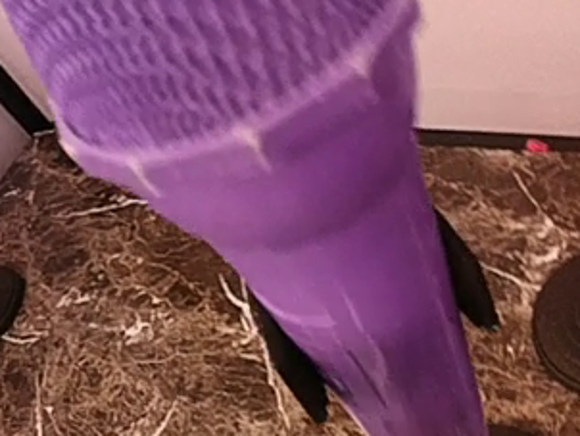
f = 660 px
i need the depth for point [350, 350]

4.4 inches

What's the distance from my viewpoint to point [77, 131]?

2.7 inches

Which sits further from the lens, point [532, 279] or point [200, 83]?

Point [532, 279]

what is the distance from camera to point [331, 327] minus the distance to point [77, 146]

1.4 inches

From this vantage point, how far off is point [231, 323]?

21.6 inches

how far apart point [77, 131] and point [350, 350]

2.5 inches

